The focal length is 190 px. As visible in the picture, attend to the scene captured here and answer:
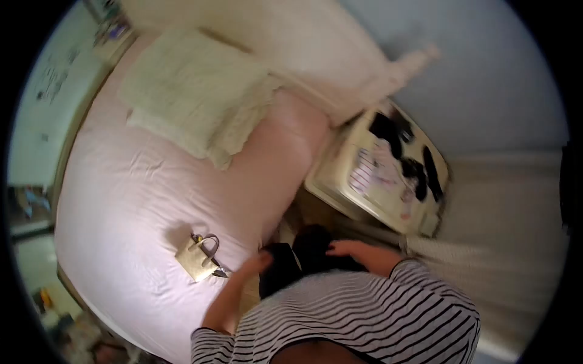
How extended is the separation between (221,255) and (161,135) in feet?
2.098

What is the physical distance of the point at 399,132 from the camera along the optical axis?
612 mm

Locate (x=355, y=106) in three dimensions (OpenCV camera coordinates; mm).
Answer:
(272, -340, 695)

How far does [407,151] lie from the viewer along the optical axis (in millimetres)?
624

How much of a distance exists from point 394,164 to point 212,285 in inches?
39.09

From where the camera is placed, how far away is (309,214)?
126.4 cm

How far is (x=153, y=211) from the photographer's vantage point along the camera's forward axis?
74.6cm

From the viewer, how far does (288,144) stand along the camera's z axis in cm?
85.1

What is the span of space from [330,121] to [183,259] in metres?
0.965

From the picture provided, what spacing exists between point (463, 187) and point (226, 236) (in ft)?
3.965

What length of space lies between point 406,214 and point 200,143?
0.874 m

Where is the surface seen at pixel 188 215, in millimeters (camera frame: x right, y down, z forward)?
(-485, 129, 779)

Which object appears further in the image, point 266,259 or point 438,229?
point 438,229

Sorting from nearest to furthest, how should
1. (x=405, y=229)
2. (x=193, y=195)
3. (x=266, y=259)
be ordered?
(x=266, y=259) < (x=405, y=229) < (x=193, y=195)

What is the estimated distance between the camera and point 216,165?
79.6 centimetres

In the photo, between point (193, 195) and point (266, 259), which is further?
point (193, 195)

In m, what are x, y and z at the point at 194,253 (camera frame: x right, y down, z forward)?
(-0.430, 0.294, 0.719)

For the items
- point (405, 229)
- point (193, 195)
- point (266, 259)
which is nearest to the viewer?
point (266, 259)

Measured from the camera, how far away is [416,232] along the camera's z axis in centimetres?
62.6

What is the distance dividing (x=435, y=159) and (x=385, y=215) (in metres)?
0.405

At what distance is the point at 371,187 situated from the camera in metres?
0.591

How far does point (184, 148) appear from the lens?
74.3cm
